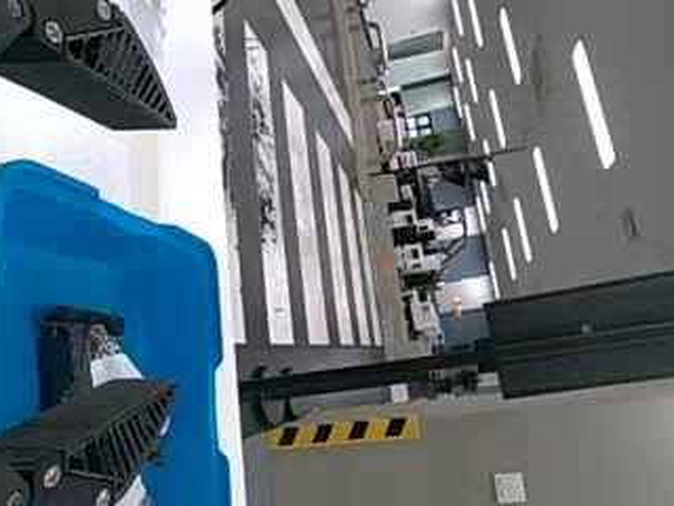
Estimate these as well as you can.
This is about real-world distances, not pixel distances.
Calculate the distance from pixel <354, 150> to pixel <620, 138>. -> ~386 centimetres.
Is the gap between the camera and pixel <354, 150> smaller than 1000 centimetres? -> Yes.
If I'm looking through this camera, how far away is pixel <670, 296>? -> ~149 centimetres.
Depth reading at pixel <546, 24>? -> ~523 centimetres.
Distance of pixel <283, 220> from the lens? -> ~327 centimetres.
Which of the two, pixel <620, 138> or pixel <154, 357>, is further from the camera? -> Pixel <620, 138>.
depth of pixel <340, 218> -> ~514 centimetres.
